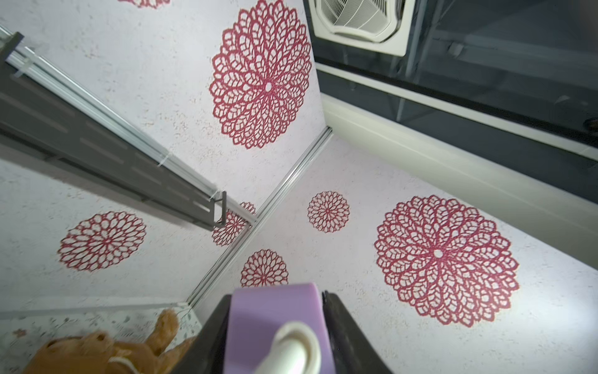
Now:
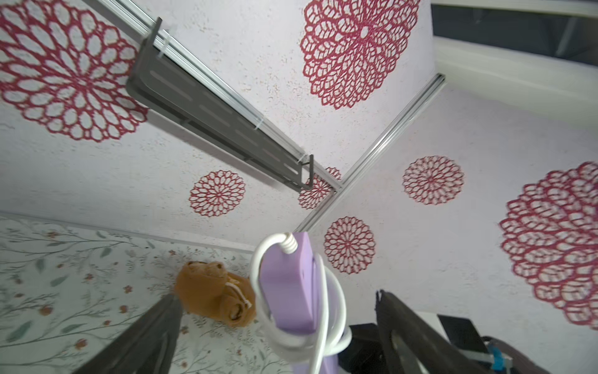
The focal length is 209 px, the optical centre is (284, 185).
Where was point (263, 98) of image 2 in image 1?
[168, 134]
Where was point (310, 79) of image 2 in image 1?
[221, 120]
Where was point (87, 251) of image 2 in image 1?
out of view
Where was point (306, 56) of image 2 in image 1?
[215, 99]
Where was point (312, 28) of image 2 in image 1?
[221, 76]
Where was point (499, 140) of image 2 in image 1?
[369, 179]
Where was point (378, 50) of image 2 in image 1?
[281, 102]
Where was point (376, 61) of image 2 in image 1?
[279, 111]
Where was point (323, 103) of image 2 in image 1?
[235, 142]
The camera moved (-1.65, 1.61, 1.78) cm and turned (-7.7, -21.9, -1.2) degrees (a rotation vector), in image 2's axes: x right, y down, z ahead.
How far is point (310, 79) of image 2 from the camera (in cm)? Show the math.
Same point in image 1: (221, 120)
Lens distortion: small, but non-square pixels can throw off triangulation
Estimated depth ~ 54.2 cm
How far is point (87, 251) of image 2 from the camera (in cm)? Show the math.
Same point in image 1: out of view, so can't triangulate
Estimated depth ~ 42.6 cm
